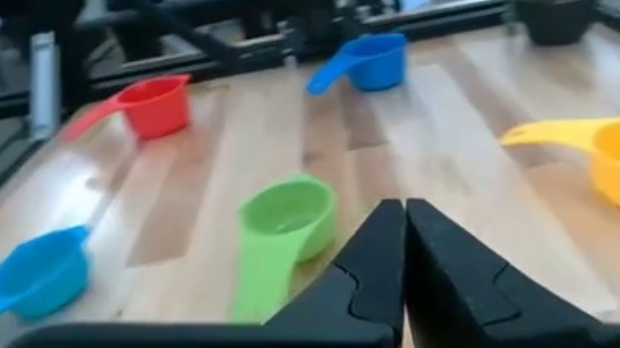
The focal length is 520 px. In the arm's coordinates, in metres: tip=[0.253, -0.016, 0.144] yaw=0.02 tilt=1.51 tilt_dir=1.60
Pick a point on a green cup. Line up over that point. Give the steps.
Green cup: at (288, 215)
Going straight down, the gripper lands: below the picture
Error right in the picture ≈ -0.087 m
Error up in the picture ≈ 0.234 m
Picture right, in the arm's axes = (cos(yaw), sin(yaw)) = (cos(0.02), sin(0.02)) = (1.000, 0.020)
Picture up, in the arm's axes = (-sin(yaw), cos(yaw)) = (-0.020, 1.000)
Move = error right × picture right + error up × picture up = -0.087 × (1.000, 0.020) + 0.234 × (-0.020, 1.000) = (-0.092, 0.232) m
Goal = tip + move = (0.253, -0.016) + (-0.092, 0.232) = (0.161, 0.216) m
Length of the move = √((-0.092)² + 0.232²) = 0.250 m
Lined up before the move (within 0.02 m)? 0.250 ≥ 0.02, so no
